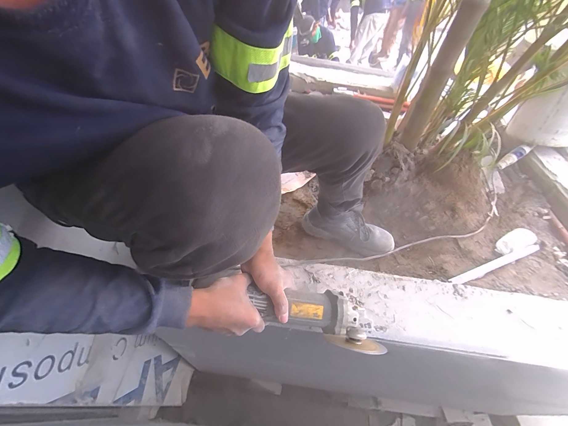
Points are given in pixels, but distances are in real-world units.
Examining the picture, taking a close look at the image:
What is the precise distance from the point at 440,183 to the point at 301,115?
29.34 inches

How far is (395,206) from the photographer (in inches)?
34.56

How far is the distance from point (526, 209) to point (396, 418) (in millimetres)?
1250

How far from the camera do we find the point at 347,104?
0.38m

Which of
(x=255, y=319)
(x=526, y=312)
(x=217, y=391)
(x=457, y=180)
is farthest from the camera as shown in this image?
(x=217, y=391)

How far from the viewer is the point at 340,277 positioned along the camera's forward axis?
604 millimetres

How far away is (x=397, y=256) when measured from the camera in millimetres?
826

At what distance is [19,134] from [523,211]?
1.49 m

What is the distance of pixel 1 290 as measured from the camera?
22.7 cm

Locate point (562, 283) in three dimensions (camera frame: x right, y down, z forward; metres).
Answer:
(0.935, 0.236, 0.803)

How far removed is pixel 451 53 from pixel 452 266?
64.3 cm

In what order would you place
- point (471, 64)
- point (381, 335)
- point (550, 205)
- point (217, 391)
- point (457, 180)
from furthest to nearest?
1. point (217, 391)
2. point (550, 205)
3. point (457, 180)
4. point (471, 64)
5. point (381, 335)

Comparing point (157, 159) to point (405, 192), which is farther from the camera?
point (405, 192)

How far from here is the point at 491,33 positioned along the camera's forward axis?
0.71 meters

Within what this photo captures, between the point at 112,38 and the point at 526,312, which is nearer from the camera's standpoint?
the point at 112,38

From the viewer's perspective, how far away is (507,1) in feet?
2.18

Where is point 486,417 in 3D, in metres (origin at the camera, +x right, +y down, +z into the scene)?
(1.155, 1.169, 1.366)

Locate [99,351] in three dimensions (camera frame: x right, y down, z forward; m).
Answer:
(-0.490, 0.367, 0.636)

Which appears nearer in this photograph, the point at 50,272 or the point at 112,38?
the point at 112,38

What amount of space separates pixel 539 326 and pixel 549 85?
77.1 centimetres

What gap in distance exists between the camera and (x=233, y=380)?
1.32 m

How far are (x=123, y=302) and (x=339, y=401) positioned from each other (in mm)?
1481

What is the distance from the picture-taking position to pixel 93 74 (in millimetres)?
169
